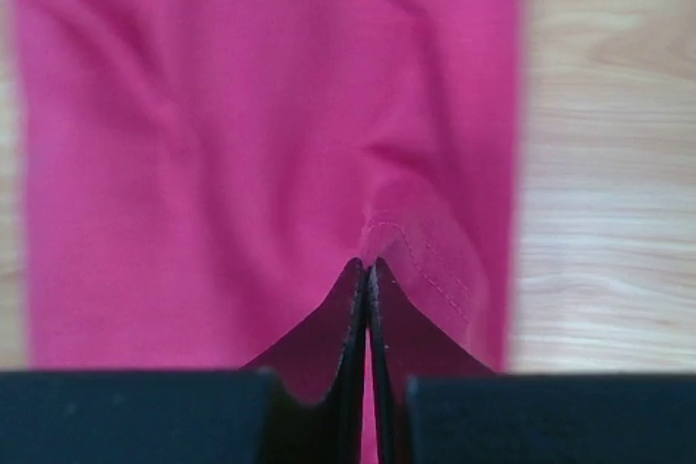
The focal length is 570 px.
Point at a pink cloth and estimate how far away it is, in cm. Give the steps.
Pixel: (266, 40)
Opposite edges: (27, 108), (515, 108)
Apparent size = 515 − 27 = 488 px
Actual size ≈ 17.3 cm
Distance from the camera = focal length × actual size / apparent size = 570 × 17.3 / 488 = 20.2 cm
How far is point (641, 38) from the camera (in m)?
0.180
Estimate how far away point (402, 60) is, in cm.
18.8
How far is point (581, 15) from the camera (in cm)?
18.1
